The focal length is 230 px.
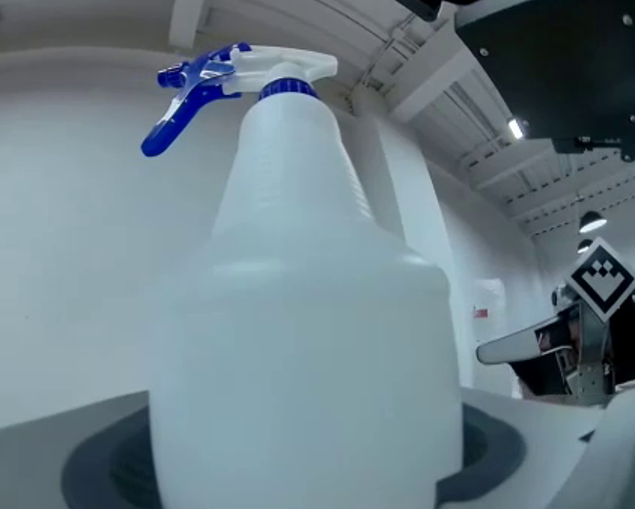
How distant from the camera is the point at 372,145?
152.1 centimetres

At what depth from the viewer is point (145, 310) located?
0.711 m

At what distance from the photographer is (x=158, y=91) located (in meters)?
0.928

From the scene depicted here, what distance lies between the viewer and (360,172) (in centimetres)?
159.9

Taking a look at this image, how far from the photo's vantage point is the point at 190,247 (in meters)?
0.868

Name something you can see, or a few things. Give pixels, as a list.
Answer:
- bottle (309, 384)

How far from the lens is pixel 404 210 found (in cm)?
134.0
